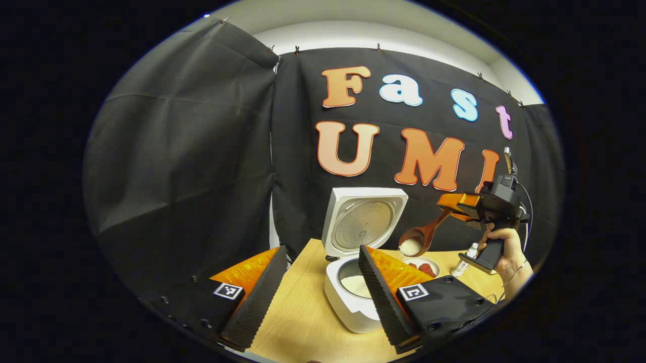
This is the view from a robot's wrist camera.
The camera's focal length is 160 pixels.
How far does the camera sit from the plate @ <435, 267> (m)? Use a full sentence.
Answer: The plate @ <435, 267> has a depth from the camera of 0.501 m.
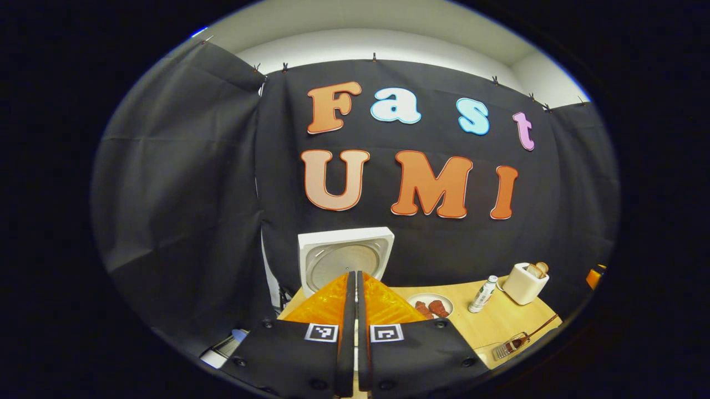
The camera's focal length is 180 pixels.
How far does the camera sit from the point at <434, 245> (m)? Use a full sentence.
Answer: The point at <434, 245> has a depth from the camera of 0.703 m.
